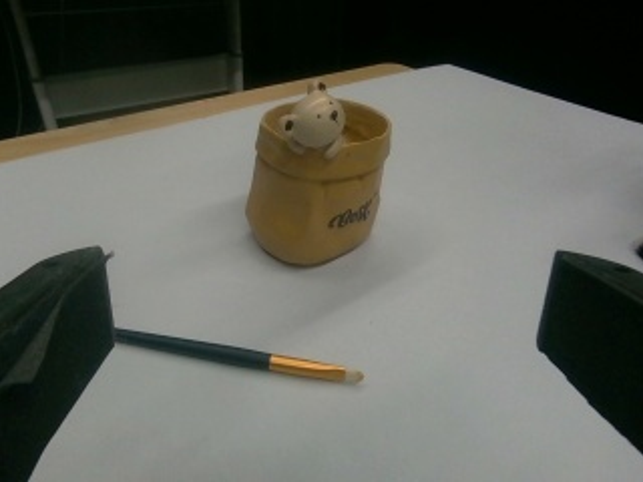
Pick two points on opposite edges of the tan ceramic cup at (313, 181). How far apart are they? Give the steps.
True size ≈ 7.4 cm
Opposite edges: (253, 172), (378, 191)
Size in pixels = √((378 - 253)² + (191 - 172)²) = 126 px
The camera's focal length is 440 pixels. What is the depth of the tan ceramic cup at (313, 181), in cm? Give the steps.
Distance = focal length × true size / size in pixels = 440 × 7.4 / 126 = 25.8 cm
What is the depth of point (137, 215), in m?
0.30
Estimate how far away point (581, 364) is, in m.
0.08
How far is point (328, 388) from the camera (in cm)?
20.0
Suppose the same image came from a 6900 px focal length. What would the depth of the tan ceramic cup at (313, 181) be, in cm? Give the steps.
Distance = focal length × true size / size in pixels = 6900 × 7.4 / 126 = 405.2 cm
